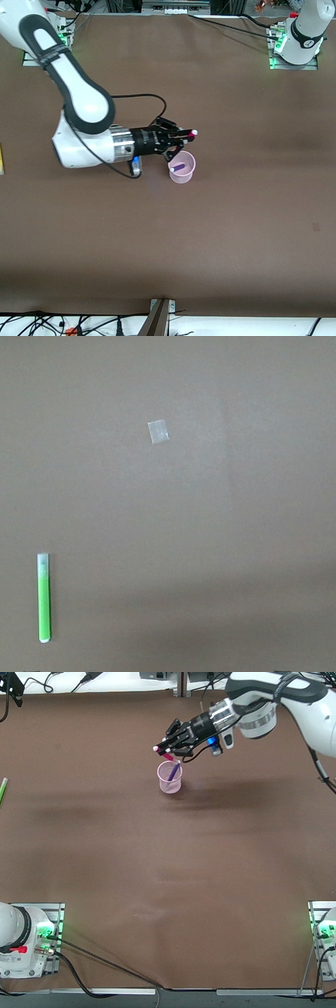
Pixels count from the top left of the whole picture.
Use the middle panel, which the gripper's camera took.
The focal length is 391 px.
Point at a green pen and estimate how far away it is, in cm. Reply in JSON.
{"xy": [44, 598], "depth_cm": 56.8}
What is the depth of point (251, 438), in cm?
53.8
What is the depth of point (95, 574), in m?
0.566
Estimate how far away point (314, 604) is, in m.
0.553
